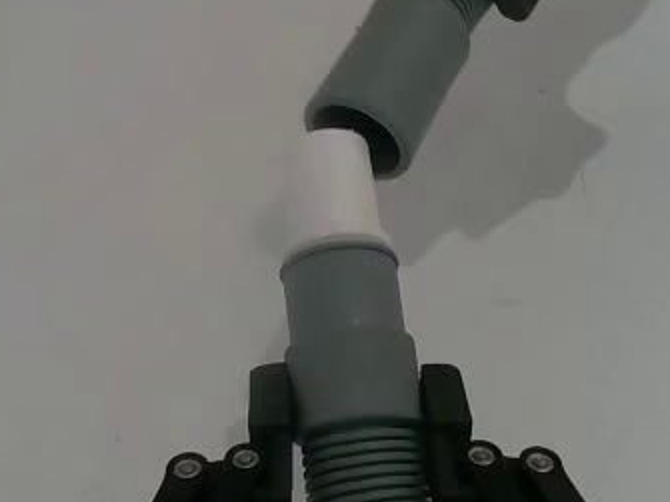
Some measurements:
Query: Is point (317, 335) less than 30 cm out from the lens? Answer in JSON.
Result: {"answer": true}
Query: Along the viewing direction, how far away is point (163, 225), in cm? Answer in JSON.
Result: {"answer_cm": 37.2}
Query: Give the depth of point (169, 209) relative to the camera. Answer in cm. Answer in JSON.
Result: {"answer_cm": 37.8}
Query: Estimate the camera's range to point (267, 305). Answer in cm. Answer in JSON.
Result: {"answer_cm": 33.2}
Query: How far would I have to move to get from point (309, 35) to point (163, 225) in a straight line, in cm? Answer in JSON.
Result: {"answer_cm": 13.1}
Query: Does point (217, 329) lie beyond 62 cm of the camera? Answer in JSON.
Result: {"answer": false}
